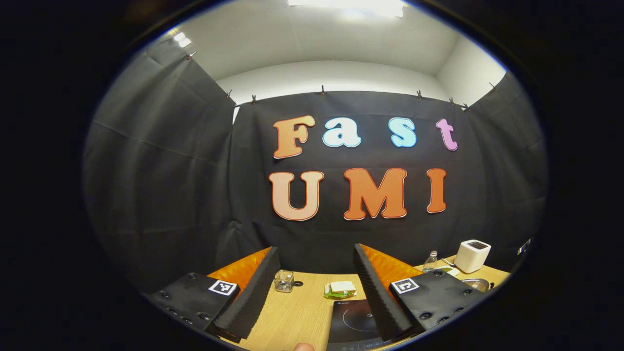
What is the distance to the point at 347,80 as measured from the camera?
173.3 centimetres

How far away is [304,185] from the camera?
0.947m

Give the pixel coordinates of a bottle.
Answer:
(430,261)

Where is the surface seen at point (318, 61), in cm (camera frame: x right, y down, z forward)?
(11.6, -232.3, 202.6)

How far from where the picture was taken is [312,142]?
3.304ft

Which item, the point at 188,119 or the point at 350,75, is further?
the point at 350,75

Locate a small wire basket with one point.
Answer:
[284,281]

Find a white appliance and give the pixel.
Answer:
(472, 255)

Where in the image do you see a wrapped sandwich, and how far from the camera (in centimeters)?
(340, 289), 50.1 centimeters

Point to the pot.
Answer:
[475,282]

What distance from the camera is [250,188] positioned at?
1013mm

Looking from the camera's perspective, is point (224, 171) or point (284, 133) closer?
point (224, 171)

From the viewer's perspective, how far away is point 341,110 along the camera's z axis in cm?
102.4

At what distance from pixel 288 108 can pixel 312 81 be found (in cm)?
117.1

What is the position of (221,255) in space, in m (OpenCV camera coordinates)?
(-0.539, 0.529, 0.705)

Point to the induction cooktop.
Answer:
[352, 319]

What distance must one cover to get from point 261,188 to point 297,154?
1.162 feet

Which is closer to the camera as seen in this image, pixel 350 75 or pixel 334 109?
pixel 334 109

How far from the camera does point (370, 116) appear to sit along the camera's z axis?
963 millimetres

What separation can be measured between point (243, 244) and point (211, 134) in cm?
86.1

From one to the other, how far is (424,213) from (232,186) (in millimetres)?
1275

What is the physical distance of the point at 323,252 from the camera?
83.2 centimetres

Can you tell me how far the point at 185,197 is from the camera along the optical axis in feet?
1.831
